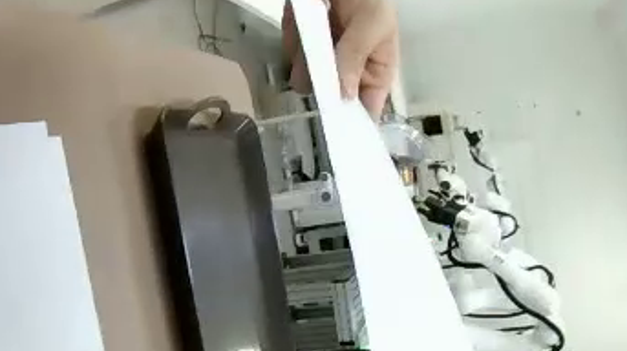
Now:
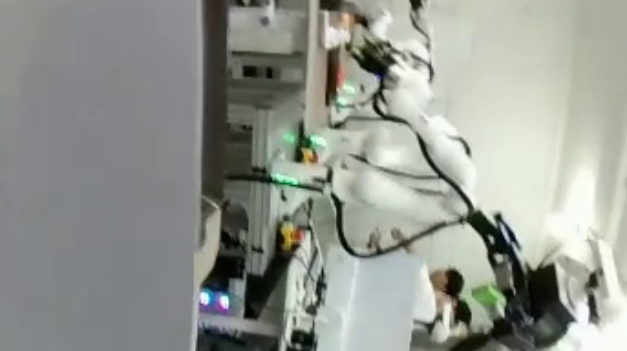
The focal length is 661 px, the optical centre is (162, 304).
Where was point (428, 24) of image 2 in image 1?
[489, 157]
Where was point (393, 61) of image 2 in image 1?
[459, 206]
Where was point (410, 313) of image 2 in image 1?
out of view
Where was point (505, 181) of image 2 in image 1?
[594, 292]
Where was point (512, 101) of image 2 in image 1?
[585, 211]
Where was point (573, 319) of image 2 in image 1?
out of view
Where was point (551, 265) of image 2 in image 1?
out of view
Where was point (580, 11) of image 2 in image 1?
out of view
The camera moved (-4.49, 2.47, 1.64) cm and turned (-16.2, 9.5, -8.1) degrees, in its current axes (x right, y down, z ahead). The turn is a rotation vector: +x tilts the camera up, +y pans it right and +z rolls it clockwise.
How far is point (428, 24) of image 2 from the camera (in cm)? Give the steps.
In image 1: (489, 157)
Lens distortion: too large to triangulate
Estimated depth ≈ 448.1 cm
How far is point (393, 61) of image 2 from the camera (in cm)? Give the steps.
In image 1: (459, 206)
Lens distortion: too large to triangulate
Estimated depth ≈ 224.6 cm
